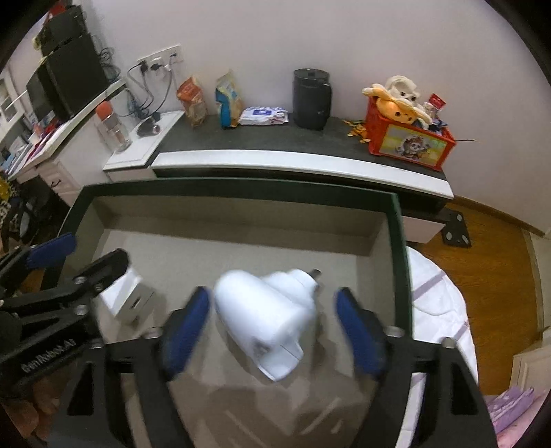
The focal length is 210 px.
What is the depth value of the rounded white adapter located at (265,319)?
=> 0.095m
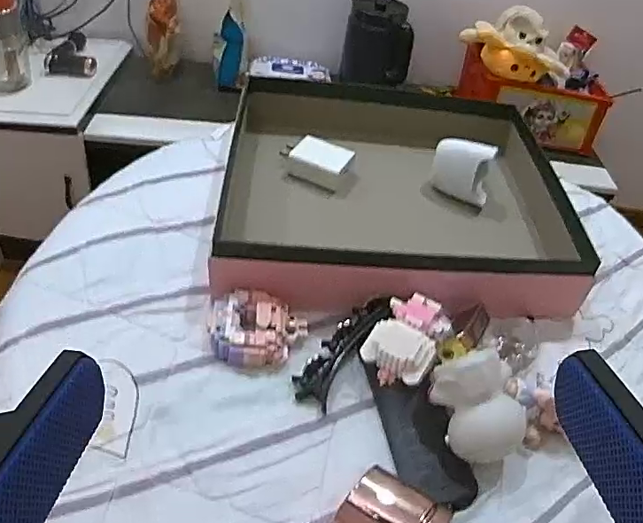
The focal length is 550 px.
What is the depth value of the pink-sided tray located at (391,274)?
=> 0.367m
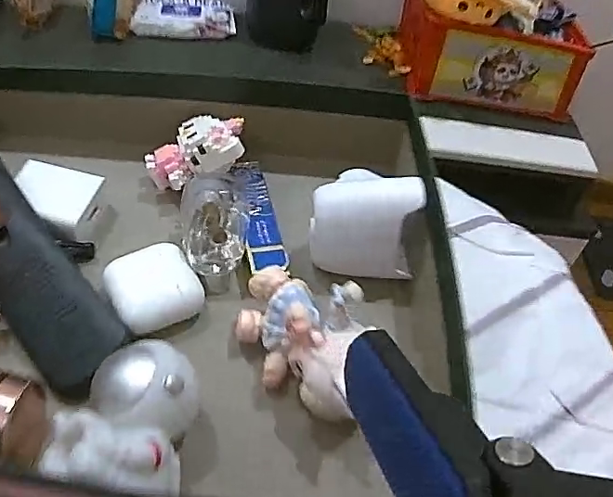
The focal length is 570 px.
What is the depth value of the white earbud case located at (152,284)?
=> 0.266m
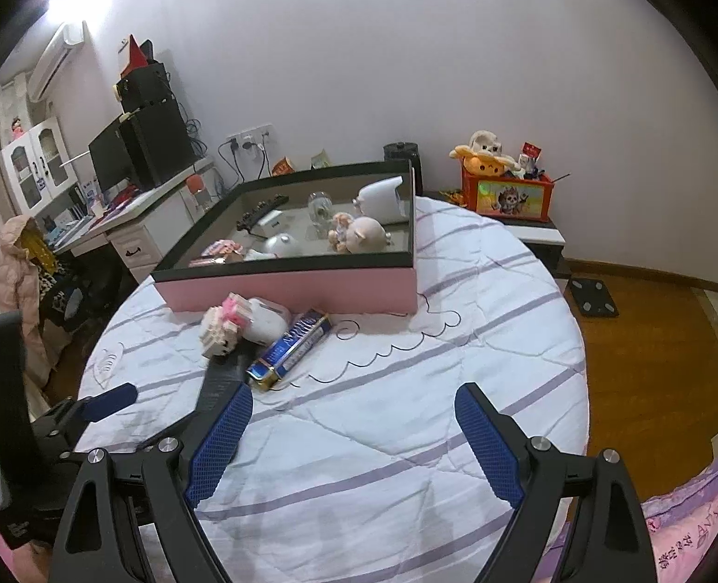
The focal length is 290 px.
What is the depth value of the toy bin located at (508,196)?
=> 0.870m
